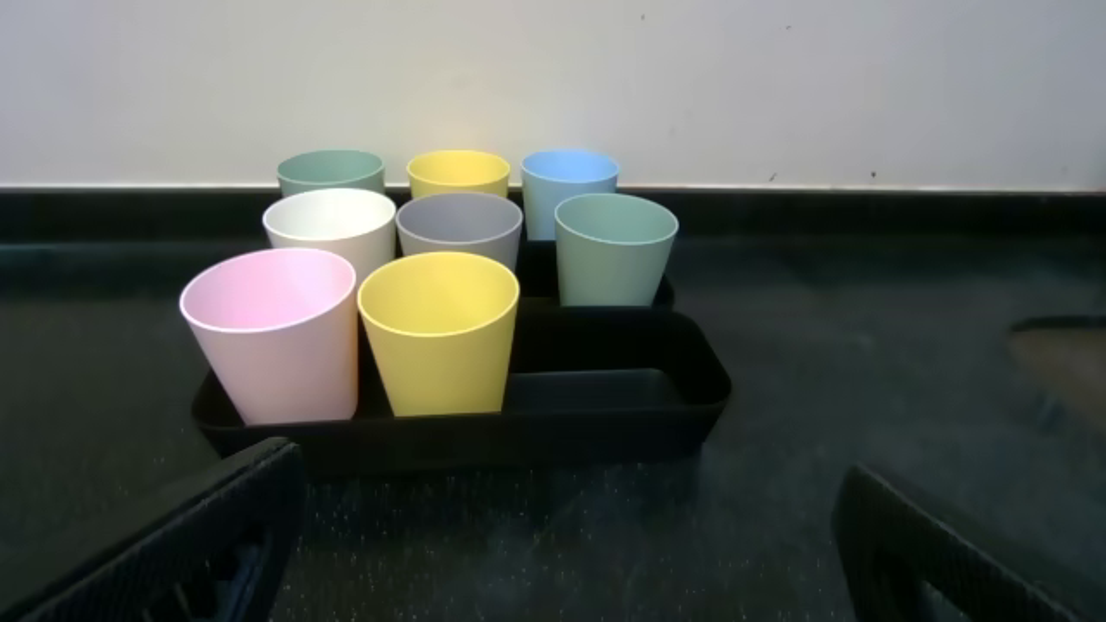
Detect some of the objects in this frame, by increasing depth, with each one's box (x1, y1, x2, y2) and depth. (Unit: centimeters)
pink cup: [180, 249, 358, 425]; 22.6 cm
yellow cup: [358, 252, 520, 416]; 30.4 cm
green cup: [555, 194, 679, 306]; 31.6 cm
black plastic tray: [194, 309, 731, 475]; 33.6 cm
white cup: [263, 188, 396, 283]; 35.1 cm
gray cup: [396, 194, 524, 270]; 36.2 cm
blue cup: [522, 150, 619, 240]; 39.2 cm
black plastic tray: [515, 240, 674, 309]; 40.2 cm
green cup: [276, 150, 385, 197]; 42.6 cm
yellow cup: [408, 150, 510, 199]; 42.7 cm

